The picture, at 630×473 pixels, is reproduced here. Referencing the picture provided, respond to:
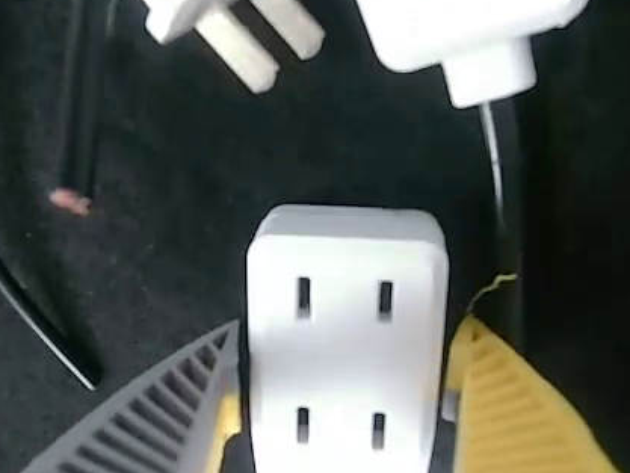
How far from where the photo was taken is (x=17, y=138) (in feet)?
0.39

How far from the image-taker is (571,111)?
10.6cm

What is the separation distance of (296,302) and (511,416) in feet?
0.11

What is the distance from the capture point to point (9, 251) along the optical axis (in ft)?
0.42

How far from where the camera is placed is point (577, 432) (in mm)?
91

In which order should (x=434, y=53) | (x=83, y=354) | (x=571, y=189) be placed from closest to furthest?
(x=434, y=53)
(x=571, y=189)
(x=83, y=354)

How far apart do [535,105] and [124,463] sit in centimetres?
7.8

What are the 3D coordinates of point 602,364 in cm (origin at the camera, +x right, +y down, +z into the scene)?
(4.8, 2.1, 11.8)

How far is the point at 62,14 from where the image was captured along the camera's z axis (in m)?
0.11

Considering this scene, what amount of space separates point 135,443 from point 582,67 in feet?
0.27

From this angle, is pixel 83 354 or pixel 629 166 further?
pixel 83 354

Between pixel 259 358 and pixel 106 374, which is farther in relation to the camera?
pixel 106 374

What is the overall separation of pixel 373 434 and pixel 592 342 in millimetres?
41

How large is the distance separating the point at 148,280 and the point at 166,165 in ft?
0.07

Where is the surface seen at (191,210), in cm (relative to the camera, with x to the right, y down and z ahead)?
(-2.2, -0.5, 11.9)

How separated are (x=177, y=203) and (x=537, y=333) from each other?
65 millimetres

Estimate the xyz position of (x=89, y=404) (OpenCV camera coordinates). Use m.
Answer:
(-0.045, 0.033, 0.135)

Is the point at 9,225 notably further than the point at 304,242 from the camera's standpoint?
Yes

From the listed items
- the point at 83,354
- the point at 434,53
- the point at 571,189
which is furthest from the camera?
the point at 83,354

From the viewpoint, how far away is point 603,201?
0.11 m

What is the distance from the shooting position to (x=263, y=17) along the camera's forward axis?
0.349ft

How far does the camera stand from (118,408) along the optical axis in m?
0.10

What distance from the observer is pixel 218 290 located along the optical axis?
124mm
